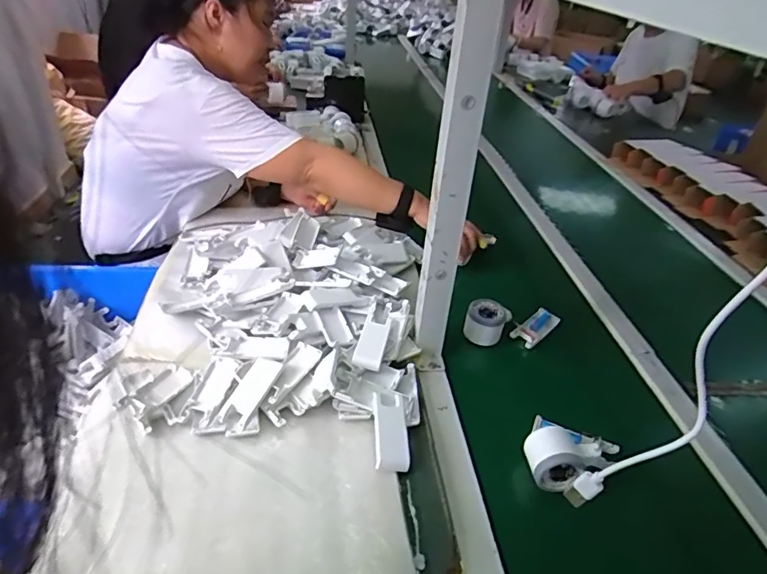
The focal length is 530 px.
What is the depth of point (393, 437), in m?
0.629
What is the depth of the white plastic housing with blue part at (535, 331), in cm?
87.5
